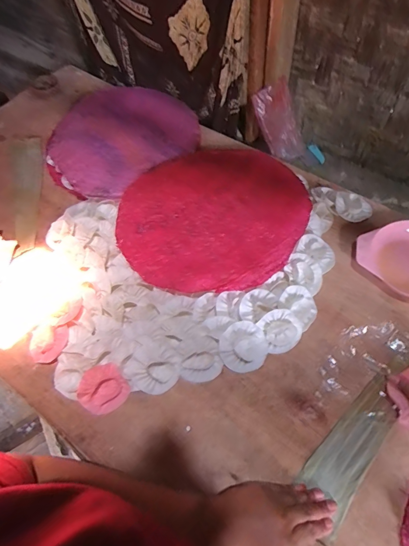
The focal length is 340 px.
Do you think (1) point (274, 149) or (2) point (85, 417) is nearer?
(2) point (85, 417)

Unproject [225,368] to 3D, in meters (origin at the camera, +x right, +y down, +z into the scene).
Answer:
(0.032, 0.143, 0.515)

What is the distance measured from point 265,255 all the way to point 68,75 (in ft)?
2.396

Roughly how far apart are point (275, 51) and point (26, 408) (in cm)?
146.7

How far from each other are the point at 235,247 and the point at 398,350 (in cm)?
28.6

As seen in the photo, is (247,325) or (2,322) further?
(2,322)

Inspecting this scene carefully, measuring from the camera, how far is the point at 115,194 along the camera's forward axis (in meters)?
0.655

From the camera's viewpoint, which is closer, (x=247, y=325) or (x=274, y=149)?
(x=247, y=325)

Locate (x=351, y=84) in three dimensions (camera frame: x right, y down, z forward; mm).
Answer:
(305, -389, 709)

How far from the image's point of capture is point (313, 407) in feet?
1.584

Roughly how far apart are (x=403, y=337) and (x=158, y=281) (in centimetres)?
37.9

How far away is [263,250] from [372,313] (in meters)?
0.200

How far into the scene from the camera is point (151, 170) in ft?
2.247

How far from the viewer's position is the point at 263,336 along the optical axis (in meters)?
0.524

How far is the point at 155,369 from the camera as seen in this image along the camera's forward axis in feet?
1.654

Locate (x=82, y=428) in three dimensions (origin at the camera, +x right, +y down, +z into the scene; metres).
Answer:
(-0.171, 0.218, 0.483)

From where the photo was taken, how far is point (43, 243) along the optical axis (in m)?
0.644

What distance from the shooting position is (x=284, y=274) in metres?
0.562

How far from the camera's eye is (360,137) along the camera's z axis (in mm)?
763

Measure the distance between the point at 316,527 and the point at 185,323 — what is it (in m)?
0.302

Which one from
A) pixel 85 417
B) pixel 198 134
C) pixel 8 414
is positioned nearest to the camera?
pixel 85 417

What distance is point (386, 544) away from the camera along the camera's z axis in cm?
40.3

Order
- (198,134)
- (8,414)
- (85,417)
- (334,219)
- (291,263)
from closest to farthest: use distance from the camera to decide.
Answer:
1. (85,417)
2. (291,263)
3. (334,219)
4. (198,134)
5. (8,414)
